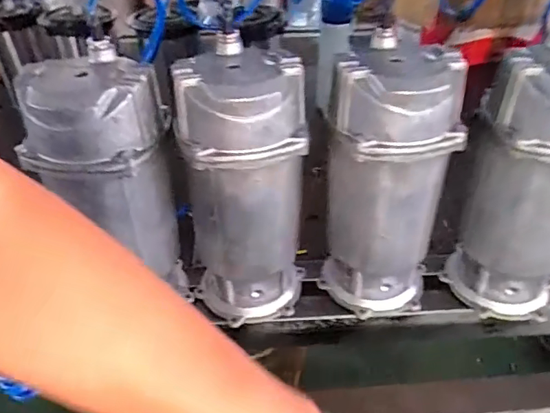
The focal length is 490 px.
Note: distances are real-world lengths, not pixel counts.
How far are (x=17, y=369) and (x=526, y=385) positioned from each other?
490 mm

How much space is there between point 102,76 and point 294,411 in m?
0.34

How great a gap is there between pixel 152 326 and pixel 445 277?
1.468 feet

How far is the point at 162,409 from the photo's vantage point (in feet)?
0.93

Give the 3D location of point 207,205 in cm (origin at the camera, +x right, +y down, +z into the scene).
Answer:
(-6.7, -0.1, 48.4)

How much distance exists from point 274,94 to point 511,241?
0.30 m

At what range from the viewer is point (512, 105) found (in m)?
0.46

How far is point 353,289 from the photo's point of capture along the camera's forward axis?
0.59 meters

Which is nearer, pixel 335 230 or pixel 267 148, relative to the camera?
pixel 267 148

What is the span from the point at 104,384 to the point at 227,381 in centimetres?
7.1

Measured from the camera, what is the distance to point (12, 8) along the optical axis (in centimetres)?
97.2

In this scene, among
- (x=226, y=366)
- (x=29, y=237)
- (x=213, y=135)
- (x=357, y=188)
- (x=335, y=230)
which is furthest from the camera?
(x=335, y=230)

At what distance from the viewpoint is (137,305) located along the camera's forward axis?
11.02 inches

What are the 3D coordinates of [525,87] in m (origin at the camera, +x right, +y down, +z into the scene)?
(0.227, -0.108, 0.440)

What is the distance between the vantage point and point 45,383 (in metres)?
0.27

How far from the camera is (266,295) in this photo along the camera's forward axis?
0.59 m

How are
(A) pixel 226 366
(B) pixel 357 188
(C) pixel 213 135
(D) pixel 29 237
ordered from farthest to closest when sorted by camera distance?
(B) pixel 357 188 → (C) pixel 213 135 → (A) pixel 226 366 → (D) pixel 29 237

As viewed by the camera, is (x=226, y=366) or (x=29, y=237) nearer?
(x=29, y=237)

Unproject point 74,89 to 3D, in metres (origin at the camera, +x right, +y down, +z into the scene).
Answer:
(-0.179, -0.104, 0.434)

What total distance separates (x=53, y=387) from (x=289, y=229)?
0.977 ft

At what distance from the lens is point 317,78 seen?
3.847 ft

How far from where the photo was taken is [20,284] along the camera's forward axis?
0.26m

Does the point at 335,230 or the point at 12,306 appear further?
the point at 335,230
